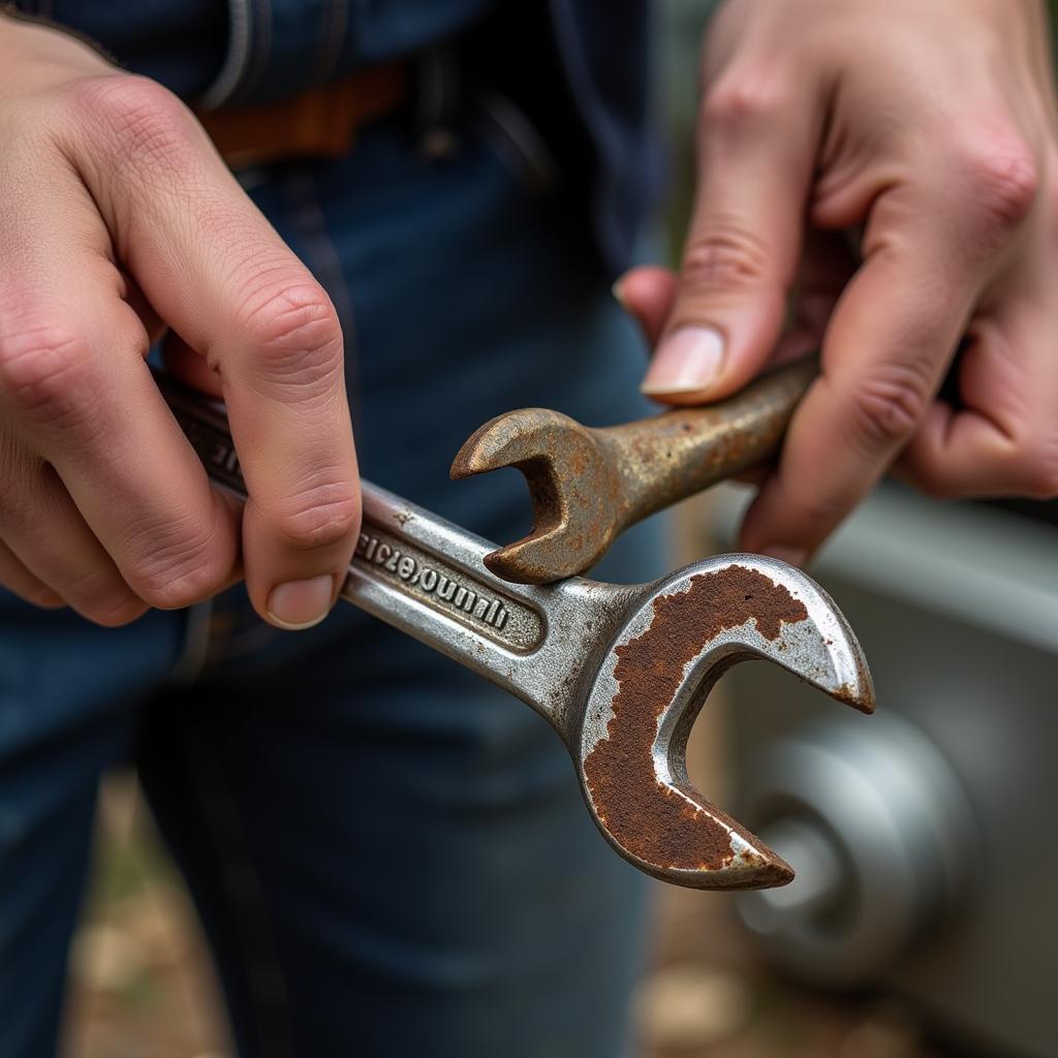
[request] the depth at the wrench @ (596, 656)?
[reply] 39.9cm.
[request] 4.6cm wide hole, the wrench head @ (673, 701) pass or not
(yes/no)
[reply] No.
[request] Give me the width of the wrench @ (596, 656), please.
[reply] 4.5cm.
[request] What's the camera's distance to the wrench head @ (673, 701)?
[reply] 38.9cm.
